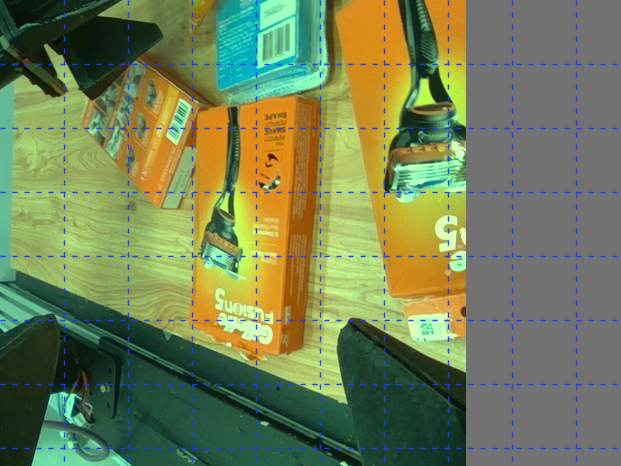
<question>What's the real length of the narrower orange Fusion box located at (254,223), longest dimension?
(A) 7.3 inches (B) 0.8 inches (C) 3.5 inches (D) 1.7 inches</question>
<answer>A</answer>
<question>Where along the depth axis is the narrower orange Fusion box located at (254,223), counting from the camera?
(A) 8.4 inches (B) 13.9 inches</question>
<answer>B</answer>
